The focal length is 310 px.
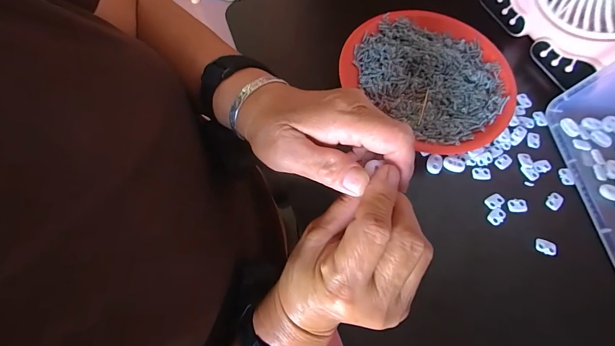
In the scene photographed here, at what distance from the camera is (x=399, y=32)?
0.38 m

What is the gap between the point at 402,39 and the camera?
38.3 centimetres

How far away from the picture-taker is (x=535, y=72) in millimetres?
401

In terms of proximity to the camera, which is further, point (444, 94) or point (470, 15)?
point (470, 15)

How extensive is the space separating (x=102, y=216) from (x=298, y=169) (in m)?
0.11

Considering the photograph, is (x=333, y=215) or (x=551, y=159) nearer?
(x=333, y=215)

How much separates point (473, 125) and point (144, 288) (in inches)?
13.23

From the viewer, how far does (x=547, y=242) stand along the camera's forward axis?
306 millimetres

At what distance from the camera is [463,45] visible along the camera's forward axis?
14.90 inches

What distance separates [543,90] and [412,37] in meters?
0.18

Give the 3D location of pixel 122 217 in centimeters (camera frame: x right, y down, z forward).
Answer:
(-10.2, 2.4, 17.2)

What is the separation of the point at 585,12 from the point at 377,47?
225mm

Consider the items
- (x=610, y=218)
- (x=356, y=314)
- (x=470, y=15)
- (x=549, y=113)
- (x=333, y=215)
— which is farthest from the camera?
(x=470, y=15)

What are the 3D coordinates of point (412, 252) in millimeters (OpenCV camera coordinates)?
(57, 43, 169)

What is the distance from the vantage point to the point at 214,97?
24.6 cm

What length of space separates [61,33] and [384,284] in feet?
0.74

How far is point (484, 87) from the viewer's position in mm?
359

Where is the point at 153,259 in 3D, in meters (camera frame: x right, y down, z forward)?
(-0.090, 0.050, 0.182)

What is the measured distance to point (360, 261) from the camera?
164mm

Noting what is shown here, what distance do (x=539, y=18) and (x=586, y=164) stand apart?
0.19 metres

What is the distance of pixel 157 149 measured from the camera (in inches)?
8.15

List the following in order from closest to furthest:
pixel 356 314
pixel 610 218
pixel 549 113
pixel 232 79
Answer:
pixel 356 314
pixel 232 79
pixel 610 218
pixel 549 113

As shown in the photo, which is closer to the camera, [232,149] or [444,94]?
[232,149]
